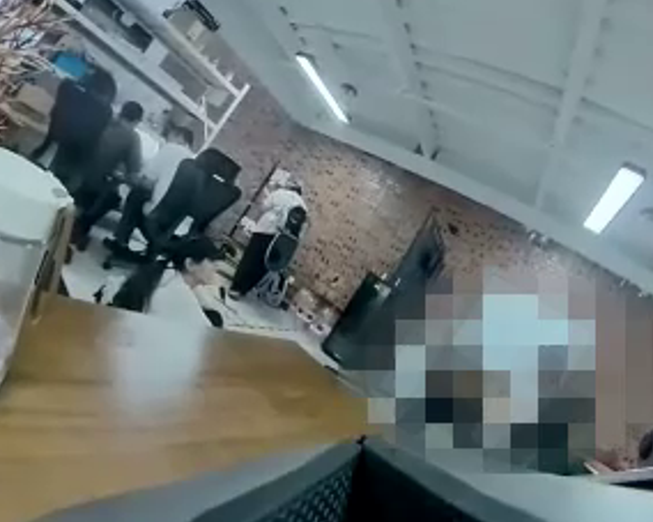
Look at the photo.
Find which of point <357, 261> and point <93, 111> lies farther from the camera. -> Point <357, 261>
How far back from the lens is point <309, 334>? Round it. Say it as you would aloud. -> Three hundred ninety-two centimetres
From this vantage point, how far off is point <33, 251>? Round it. Say it as you would aloud. -> Seventeen centimetres
Point <93, 111> to point <350, 17>, how far? Round it. Say it as you would aloud. -> Two hundred thirty-two centimetres
